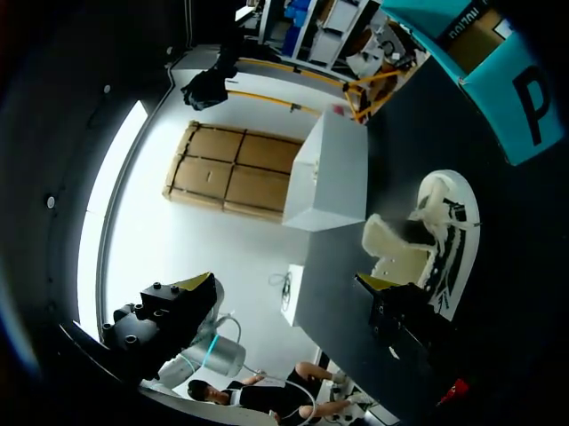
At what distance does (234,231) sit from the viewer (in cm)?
157.1

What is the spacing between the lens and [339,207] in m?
0.419

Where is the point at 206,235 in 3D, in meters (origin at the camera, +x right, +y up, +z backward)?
(-0.673, -0.221, -1.519)

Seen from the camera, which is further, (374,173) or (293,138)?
(293,138)

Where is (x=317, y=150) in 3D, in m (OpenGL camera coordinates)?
(0.126, 0.225, -0.674)

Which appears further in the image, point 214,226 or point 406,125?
point 214,226

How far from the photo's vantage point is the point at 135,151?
1.535 metres

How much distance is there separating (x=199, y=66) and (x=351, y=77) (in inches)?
73.43

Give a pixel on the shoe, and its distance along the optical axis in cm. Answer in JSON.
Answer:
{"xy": [444, 232], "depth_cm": 14.2}

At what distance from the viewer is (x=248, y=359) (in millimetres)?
1329

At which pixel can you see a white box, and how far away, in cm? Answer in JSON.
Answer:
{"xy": [328, 173], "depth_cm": 42.7}

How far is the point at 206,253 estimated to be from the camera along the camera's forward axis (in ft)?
4.884

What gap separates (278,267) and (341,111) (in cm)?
188.8

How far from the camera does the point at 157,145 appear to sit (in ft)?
5.262

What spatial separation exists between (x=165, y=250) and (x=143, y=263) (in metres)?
0.293

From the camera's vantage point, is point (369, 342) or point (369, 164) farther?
point (369, 164)

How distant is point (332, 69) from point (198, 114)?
166.9 centimetres

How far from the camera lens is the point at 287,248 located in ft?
5.311

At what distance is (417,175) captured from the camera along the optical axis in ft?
0.903
